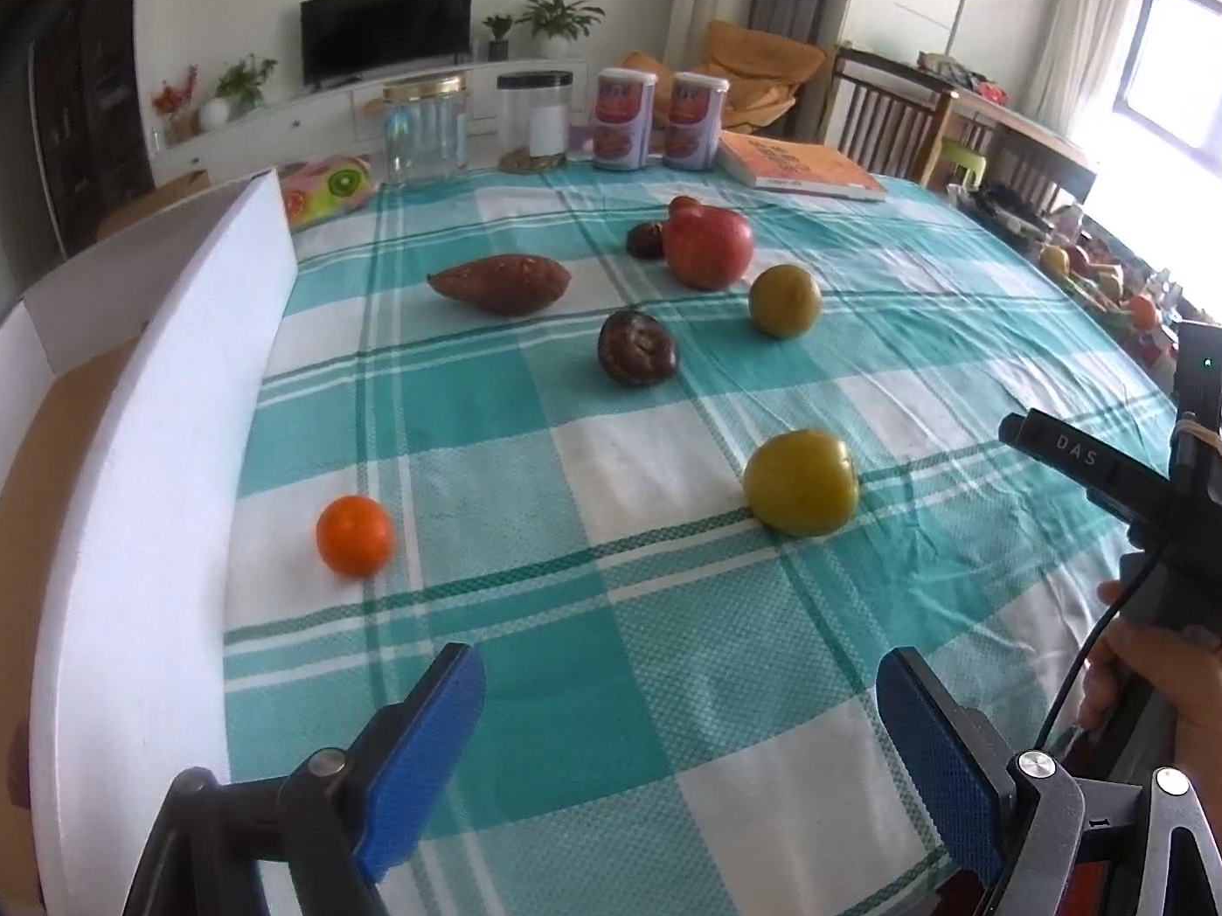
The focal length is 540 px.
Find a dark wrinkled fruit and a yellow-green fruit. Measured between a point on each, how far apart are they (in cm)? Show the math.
Dark wrinkled fruit: pixel (637, 351), depth ≈ 27.9 cm
Yellow-green fruit: pixel (797, 482), depth ≈ 22.0 cm
Offset in the image plane ≈ 10.0 cm
Depth offset = 27.9 - 22.0 = 5.9 cm
Total distance = √(offset in the image plane² + depth offset²) = √(10.0² + 5.9²) = 11.6 cm
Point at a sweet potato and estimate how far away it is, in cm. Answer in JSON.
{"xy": [501, 285], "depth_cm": 29.9}
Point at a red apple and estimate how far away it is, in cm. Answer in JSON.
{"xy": [710, 245], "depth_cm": 33.5}
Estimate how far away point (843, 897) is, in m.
0.15
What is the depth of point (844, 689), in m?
0.20
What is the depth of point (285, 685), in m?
0.17
